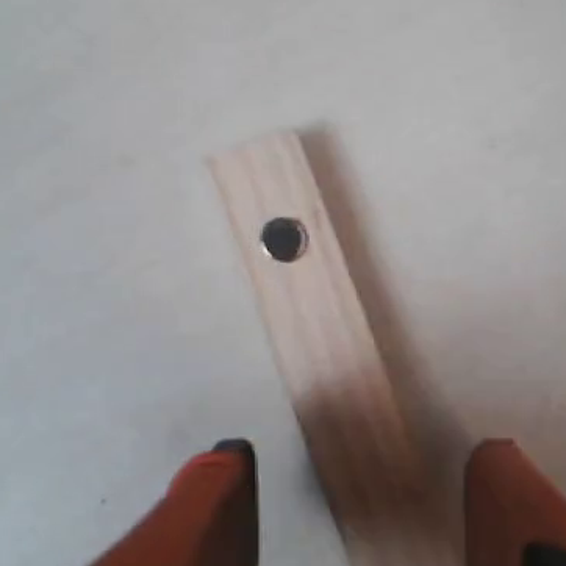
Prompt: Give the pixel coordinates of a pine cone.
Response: can't see any pine cone

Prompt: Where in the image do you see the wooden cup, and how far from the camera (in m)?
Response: wooden cup not visible

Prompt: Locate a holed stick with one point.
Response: (332, 404)

